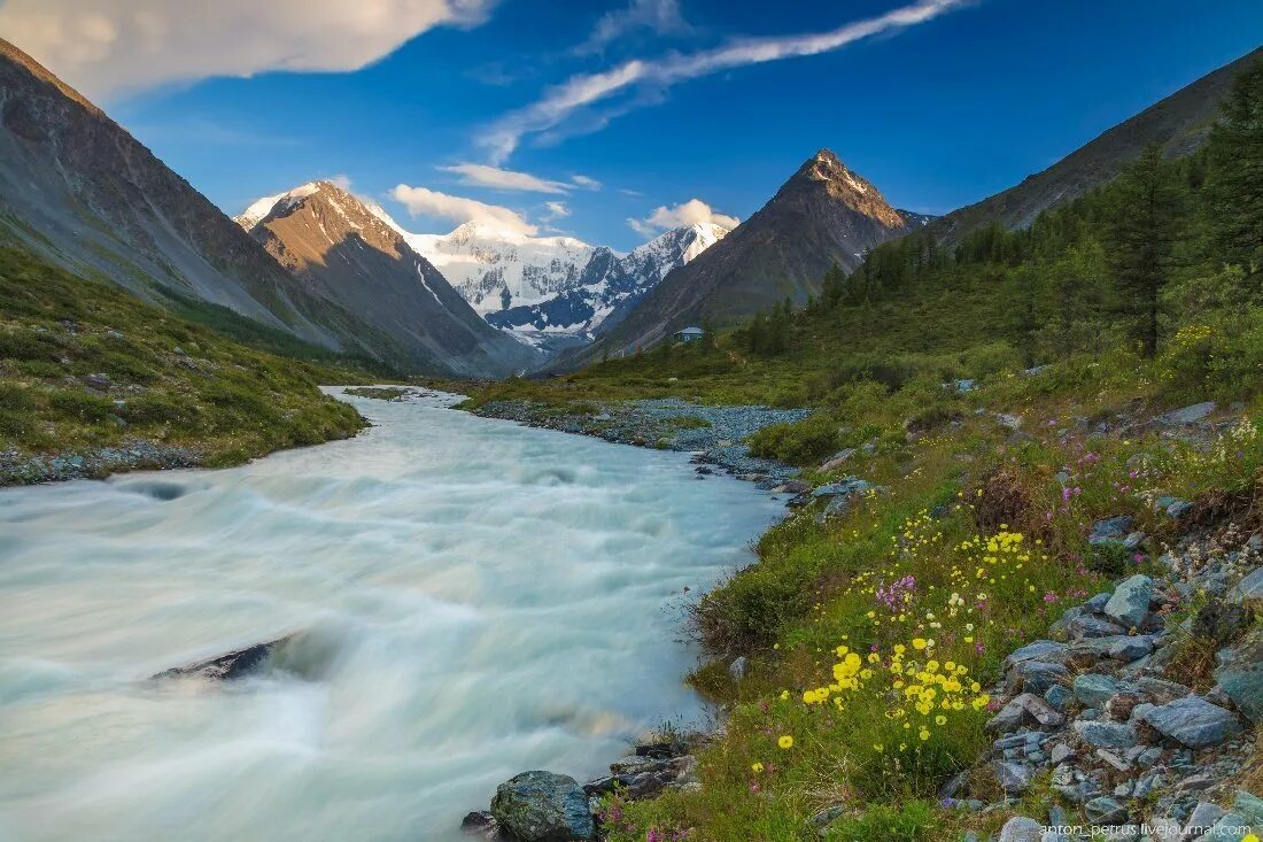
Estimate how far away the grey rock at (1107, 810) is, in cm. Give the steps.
Opposite edges: (1085, 810), (1128, 810)
Physical span ≈ 24.1 cm
Span in the image = 1128 - 1085 = 43 px
Focal length ≈ 640 px
Distance = focal length · physical span / span in the image = 640 · 24.1 / 43 = 358.7 cm
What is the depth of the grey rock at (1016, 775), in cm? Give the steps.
Opposite edges: (996, 773), (1033, 773)
Physical span ≈ 24.7 cm
Span in the image = 1033 - 996 = 37 px
Distance = focal length · physical span / span in the image = 640 · 24.7 / 37 = 427.2 cm
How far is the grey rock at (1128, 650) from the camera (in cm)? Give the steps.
Opposite edges: (1108, 651), (1153, 647)
Physical span ≈ 35.8 cm
Span in the image = √((1153 - 1108)² + (651 - 647)²) = 45 px
Distance = focal length · physical span / span in the image = 640 · 35.8 / 45 = 509.2 cm
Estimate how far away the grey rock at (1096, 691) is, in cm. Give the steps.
Opposite edges: (1072, 688), (1119, 688)
Physical span ≈ 34.1 cm
Span in the image = 1119 - 1072 = 47 px
Distance = focal length · physical span / span in the image = 640 · 34.1 / 47 = 464.3 cm
